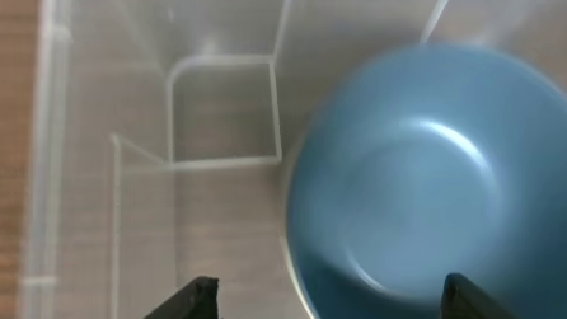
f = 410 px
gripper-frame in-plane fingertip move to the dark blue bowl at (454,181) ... right 8.3cm; down 5.6cm
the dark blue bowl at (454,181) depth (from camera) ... 25.4cm
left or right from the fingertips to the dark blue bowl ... right
